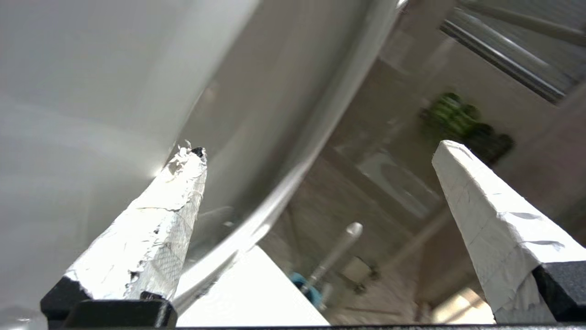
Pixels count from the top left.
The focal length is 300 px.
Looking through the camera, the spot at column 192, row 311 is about 37.1 centimetres away.
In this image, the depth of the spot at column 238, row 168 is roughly 34.7 centimetres.
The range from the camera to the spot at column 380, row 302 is 111.6 centimetres.
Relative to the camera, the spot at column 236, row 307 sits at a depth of 40.7 centimetres.
